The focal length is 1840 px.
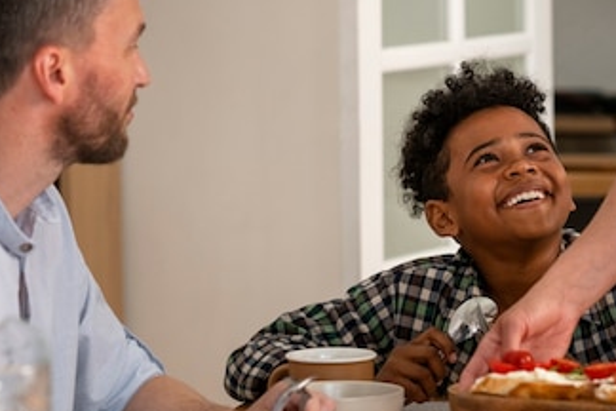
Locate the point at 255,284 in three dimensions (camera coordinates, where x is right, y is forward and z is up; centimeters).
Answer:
(-12, 409, -18)

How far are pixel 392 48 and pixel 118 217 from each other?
741mm

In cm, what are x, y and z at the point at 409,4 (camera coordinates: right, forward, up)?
(22, 402, 44)

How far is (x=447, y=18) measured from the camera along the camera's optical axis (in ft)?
13.4

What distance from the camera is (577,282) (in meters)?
2.06

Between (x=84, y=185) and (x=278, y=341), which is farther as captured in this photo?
(x=84, y=185)

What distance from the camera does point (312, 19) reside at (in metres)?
3.99

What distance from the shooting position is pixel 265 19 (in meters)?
4.03

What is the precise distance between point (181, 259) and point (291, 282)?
0.90 ft

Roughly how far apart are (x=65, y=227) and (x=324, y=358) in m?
0.32

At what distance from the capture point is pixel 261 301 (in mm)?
4095

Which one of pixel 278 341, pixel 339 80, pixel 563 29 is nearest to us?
pixel 278 341

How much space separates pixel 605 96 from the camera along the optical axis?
803 cm

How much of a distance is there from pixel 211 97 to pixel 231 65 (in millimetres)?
85

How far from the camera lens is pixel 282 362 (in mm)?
2226

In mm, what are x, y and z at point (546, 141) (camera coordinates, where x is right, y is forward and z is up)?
(327, 2514, 87)

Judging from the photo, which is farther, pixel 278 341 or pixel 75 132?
pixel 278 341

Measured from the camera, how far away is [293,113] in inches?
158

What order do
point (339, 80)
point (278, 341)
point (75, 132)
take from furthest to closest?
point (339, 80) > point (278, 341) > point (75, 132)

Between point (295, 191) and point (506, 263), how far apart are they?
1623 millimetres

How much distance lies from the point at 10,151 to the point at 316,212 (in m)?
2.22

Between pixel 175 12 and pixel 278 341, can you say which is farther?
pixel 175 12

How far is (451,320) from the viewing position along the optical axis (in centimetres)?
237
